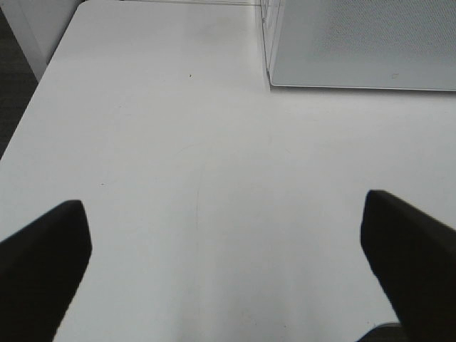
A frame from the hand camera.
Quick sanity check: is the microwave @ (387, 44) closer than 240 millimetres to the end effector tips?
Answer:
No.
